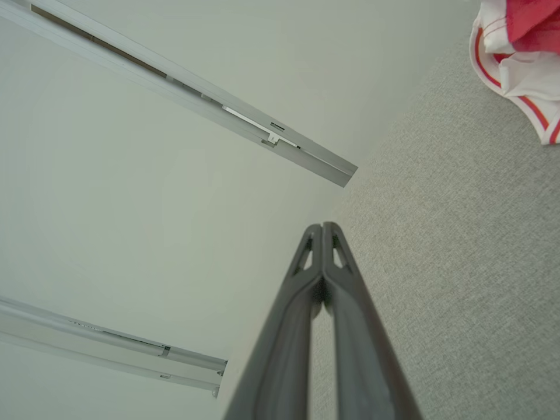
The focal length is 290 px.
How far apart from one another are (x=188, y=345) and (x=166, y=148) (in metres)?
0.874

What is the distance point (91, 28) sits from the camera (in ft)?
2.120

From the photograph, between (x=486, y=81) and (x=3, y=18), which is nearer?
(x=486, y=81)

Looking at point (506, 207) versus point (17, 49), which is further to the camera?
point (17, 49)

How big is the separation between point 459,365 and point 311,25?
65.7 centimetres

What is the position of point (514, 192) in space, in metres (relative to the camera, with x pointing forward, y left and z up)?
(0.173, -0.156, 0.011)

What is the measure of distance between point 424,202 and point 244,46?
0.562m

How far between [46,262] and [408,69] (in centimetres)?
125.6

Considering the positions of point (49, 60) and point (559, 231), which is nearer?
point (559, 231)

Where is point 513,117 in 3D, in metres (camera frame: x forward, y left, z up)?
(0.195, -0.176, 0.070)

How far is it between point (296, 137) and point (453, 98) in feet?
1.595

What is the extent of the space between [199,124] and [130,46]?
0.212 meters

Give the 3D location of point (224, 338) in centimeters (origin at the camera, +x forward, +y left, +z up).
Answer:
(121.3, 22.7, -52.6)

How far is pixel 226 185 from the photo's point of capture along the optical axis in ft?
2.726

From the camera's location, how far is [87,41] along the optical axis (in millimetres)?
668

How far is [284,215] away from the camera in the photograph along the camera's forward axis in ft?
2.860

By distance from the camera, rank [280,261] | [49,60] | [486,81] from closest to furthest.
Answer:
[486,81]
[49,60]
[280,261]

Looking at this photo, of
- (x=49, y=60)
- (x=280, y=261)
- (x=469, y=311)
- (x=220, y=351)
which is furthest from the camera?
(x=220, y=351)

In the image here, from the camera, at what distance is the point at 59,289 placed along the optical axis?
1102mm

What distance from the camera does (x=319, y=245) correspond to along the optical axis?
0.303 feet

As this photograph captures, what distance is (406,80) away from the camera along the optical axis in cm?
63.9

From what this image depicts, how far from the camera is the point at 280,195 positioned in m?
0.836

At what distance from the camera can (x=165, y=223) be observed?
915 millimetres
